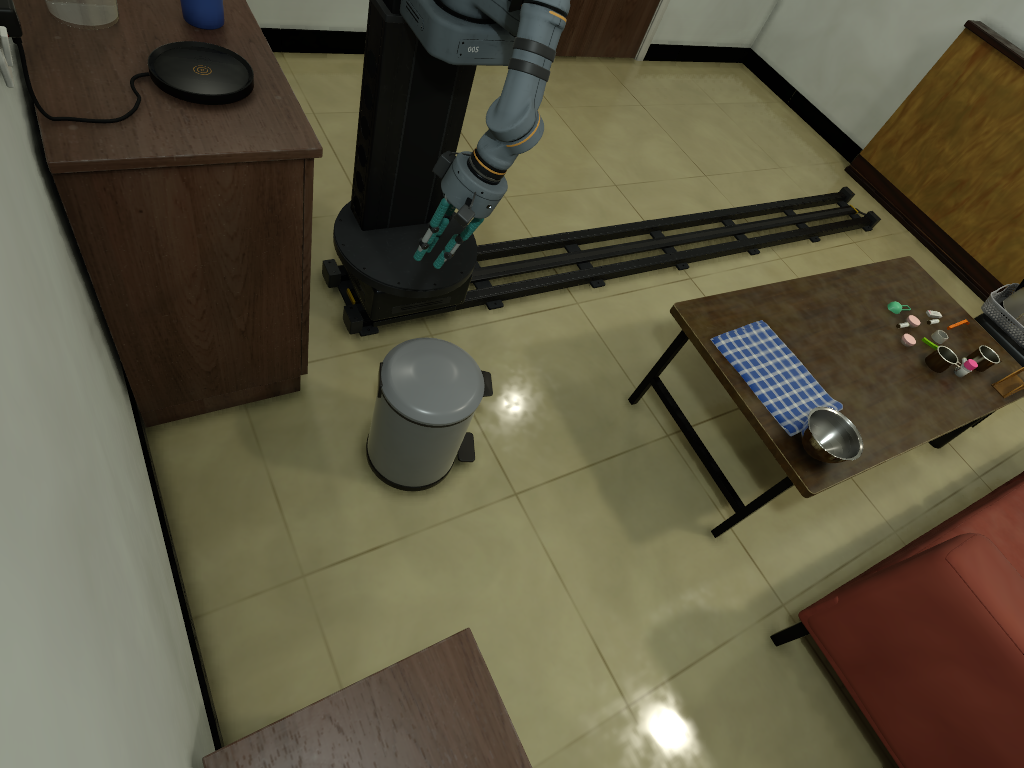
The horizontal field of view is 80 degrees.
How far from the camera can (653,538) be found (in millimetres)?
1773

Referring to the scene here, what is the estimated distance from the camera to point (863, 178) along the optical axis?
3.513 metres

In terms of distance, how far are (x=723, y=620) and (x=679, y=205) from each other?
6.265ft

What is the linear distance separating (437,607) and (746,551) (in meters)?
0.961

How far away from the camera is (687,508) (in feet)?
6.131

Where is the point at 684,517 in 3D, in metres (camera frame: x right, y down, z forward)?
(0.525, 0.407, 1.846)

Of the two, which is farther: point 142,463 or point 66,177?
point 142,463

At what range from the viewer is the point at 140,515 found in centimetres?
98.1

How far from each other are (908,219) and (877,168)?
0.343m

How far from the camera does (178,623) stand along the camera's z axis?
3.639 ft

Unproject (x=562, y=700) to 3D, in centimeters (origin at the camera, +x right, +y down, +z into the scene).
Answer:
(12.0, 75.5, 144.6)

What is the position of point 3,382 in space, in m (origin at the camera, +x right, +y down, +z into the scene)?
(-0.327, -0.001, 0.390)

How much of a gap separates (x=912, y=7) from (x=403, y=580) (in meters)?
3.851

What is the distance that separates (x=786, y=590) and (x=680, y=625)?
0.394 metres

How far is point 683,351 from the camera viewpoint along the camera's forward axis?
2276 mm

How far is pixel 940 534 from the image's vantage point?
1.556 meters

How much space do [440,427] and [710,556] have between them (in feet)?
3.108

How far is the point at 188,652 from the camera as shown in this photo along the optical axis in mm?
1145

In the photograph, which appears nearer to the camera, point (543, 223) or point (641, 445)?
point (641, 445)

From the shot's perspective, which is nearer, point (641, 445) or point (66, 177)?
point (66, 177)

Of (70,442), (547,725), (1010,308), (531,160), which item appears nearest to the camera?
(70,442)

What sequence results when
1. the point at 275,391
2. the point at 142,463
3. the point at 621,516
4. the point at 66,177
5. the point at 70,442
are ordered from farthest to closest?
the point at 621,516
the point at 275,391
the point at 142,463
the point at 66,177
the point at 70,442

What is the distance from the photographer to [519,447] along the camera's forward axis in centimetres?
182.3
